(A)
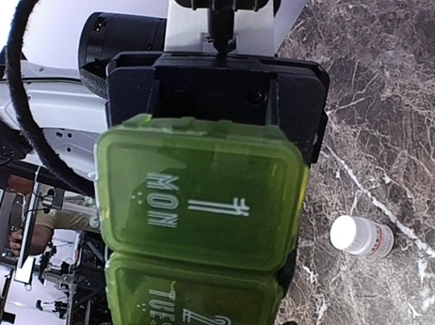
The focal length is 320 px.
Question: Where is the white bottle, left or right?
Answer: right

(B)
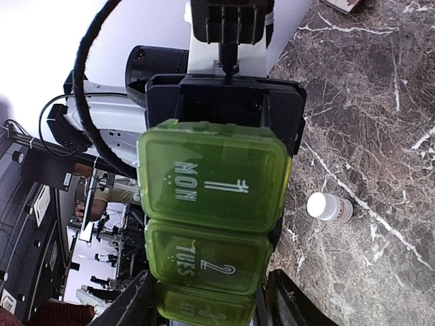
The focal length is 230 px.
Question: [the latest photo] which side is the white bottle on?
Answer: right

